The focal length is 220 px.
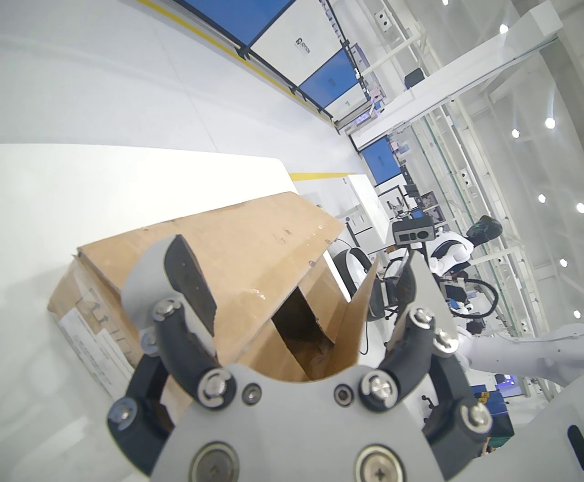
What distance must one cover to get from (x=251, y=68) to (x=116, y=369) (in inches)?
133.03

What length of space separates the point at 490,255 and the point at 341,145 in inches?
190.64

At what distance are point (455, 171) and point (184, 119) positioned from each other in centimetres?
632.7

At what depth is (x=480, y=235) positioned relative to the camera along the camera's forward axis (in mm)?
1695

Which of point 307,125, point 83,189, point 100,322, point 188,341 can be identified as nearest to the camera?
point 188,341

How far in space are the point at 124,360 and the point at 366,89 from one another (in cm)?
564.2

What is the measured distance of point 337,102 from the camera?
14.809ft

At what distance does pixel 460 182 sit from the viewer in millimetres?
5427

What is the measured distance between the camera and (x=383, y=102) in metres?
5.331

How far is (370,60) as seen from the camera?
4.753 metres

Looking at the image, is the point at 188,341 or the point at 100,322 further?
the point at 100,322

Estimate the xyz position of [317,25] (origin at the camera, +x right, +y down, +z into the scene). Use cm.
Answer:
(23.5, -265.5, 253.5)

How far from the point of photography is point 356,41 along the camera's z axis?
176.99 inches

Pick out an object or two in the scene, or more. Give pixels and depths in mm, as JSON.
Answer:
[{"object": "white label", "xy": [91, 338], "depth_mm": 165}]

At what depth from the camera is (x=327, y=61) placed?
3213 mm

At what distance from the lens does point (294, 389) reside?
0.186ft

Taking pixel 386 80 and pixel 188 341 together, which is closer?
pixel 188 341

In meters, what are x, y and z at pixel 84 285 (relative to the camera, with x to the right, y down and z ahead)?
(-0.141, 0.029, 0.135)
